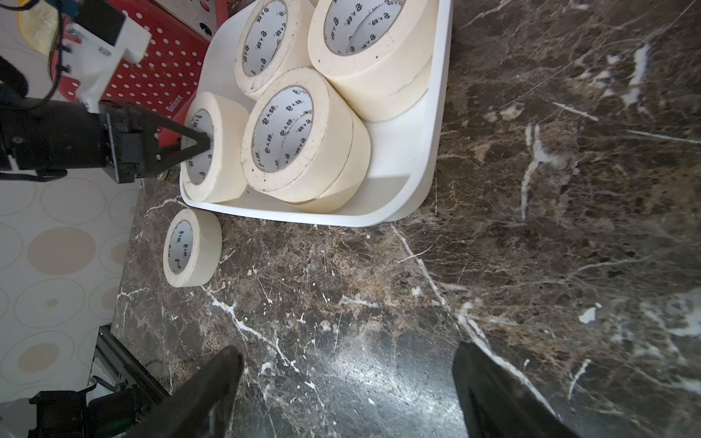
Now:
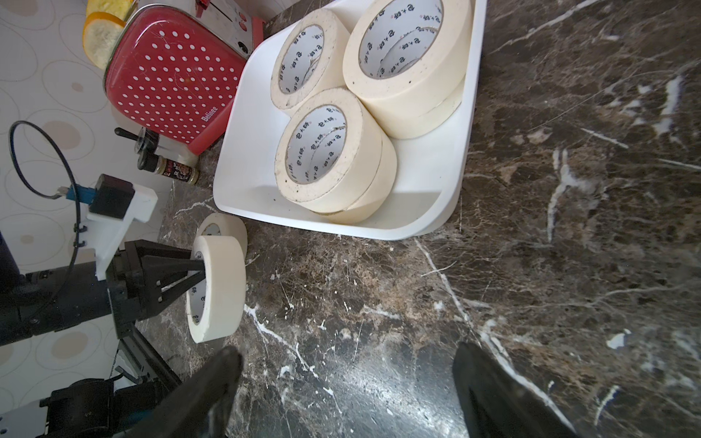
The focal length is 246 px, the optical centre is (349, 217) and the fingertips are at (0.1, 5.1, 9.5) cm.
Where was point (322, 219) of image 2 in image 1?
[294, 209]
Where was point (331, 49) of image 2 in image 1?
[295, 26]
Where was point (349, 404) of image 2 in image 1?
[331, 397]
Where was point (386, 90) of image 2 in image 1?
[353, 67]
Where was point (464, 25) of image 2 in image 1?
out of view
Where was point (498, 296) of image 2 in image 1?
[474, 278]
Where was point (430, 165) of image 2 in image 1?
[404, 147]
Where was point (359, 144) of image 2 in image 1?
[326, 127]
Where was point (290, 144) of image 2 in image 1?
[256, 130]
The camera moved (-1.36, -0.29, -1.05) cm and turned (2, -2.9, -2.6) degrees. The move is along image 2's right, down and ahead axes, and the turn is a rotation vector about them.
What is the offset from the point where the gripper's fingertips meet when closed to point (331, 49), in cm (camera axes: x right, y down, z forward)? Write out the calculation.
Match in image 1: (295, 26)
Lens distortion: small
Corrected for the turn = (295, 26) rotated by (-2, 2.9, 2.6) degrees = (317, 39)
Shift in x = 317 - 331 = -14 px
Pixels from centre = 317 - 349 = -32 px
Depth = (focal length * move right - pixels from centre * move ahead) / shift = (246 * (-1.36) - (-32) * (-1.05)) / (-14) = (-334.56 - 33.6) / (-14) = -368.16 / (-14) = 26.3 cm
Right of the camera: about -1.9 cm
Down from the camera: about -16.7 cm
Offset = (right, down, depth) - fingertips = (-1.9, -16.7, 26.3) - (0.1, 5.1, 9.5) = (-2.0, -21.8, 16.8) cm
Between the fingers? no
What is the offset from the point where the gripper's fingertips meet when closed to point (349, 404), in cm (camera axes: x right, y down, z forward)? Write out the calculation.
Match in image 1: (331, 397)
Lens distortion: small
Corrected for the turn = (331, 397) rotated by (-2, 2.9, 2.6) degrees = (335, 409)
Shift in x = 335 - 349 = -14 px
Pixels from centre = 335 - 349 = -14 px
Depth = (focal length * move right - pixels from centre * move ahead) / shift = (246 * (-1.36) - (-14) * (-1.05)) / (-14) = (-334.56 - 14.7) / (-14) = -349.26 / (-14) = 24.9 cm
Right of the camera: about 0.1 cm
Down from the camera: about 17.7 cm
Offset = (right, down, depth) - fingertips = (0.1, 17.7, 24.9) - (0.1, 5.1, 9.5) = (0.0, 12.6, 15.4) cm
Between the fingers? no
